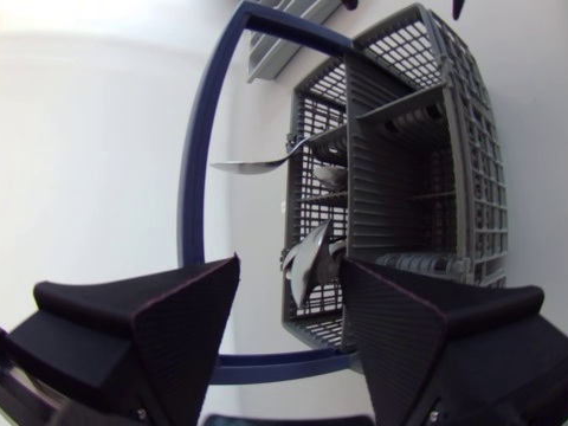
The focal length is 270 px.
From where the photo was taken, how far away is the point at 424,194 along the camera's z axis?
20.2 cm

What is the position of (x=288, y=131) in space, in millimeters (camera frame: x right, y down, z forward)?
(7, -148, 476)

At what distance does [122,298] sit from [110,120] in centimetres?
75.9

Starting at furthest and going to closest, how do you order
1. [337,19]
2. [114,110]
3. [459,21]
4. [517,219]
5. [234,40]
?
[114,110], [337,19], [459,21], [517,219], [234,40]

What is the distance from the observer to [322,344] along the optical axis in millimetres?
174

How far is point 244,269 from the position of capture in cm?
58.3

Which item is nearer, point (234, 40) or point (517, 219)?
point (234, 40)

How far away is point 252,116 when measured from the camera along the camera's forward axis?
634mm

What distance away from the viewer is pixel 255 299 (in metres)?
0.529

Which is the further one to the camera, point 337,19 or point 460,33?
point 337,19

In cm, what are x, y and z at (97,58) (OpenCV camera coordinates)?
(-60.3, -47.8, 59.7)

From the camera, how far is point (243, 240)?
605mm

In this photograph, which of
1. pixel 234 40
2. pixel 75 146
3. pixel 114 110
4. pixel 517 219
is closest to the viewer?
pixel 234 40

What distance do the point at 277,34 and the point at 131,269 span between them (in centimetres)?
59.1

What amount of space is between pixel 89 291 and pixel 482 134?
7.74 inches

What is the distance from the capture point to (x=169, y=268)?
598mm

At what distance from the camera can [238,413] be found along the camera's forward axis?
54.9 centimetres

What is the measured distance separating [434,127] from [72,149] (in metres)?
0.756

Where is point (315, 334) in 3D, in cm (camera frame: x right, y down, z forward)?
(2.4, 9.4, 19.2)

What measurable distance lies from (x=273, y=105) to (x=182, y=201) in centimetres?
48.6

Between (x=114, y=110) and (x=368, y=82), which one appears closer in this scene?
(x=368, y=82)

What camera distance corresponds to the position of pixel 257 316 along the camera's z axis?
513 millimetres

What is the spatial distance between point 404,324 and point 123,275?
63.6cm
